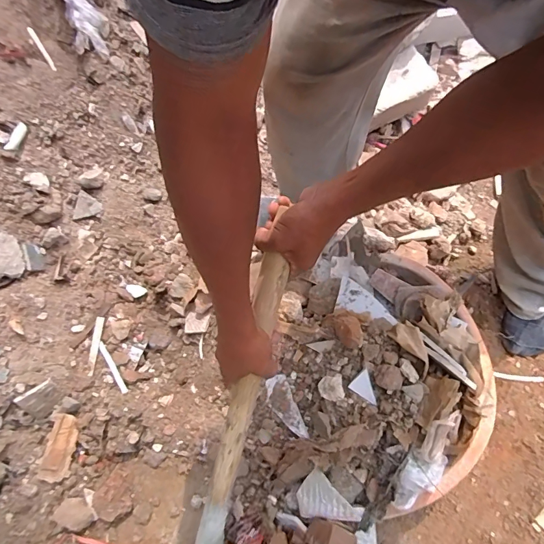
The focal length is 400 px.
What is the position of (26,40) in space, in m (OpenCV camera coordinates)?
(-0.512, -0.484, 0.843)

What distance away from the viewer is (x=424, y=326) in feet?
2.143

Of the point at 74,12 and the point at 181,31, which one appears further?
the point at 74,12

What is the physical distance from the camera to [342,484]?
665 mm

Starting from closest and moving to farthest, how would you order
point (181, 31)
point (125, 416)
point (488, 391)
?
point (181, 31) < point (488, 391) < point (125, 416)

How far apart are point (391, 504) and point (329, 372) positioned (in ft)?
0.736

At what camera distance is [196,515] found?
74.3 cm

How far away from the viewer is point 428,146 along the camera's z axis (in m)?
0.358

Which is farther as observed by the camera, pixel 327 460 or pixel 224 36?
pixel 327 460

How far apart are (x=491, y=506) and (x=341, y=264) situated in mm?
524

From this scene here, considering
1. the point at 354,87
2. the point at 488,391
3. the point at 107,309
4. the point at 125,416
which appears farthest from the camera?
the point at 107,309

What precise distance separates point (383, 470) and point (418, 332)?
240mm

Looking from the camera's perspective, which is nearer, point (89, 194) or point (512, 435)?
point (512, 435)

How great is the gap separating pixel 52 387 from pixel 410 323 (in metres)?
0.652

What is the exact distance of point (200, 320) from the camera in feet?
2.681

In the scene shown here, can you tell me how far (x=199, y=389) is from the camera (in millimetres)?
816

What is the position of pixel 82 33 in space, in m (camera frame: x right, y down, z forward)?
(-0.391, -0.492, 0.832)

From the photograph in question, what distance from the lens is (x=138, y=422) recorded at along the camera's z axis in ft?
2.543

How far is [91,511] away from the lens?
2.401 ft

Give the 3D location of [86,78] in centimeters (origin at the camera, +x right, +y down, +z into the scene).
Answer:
(-40.7, -42.6, 88.7)

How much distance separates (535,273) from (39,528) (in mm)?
1050

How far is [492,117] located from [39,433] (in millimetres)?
846

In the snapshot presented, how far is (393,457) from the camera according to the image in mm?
637
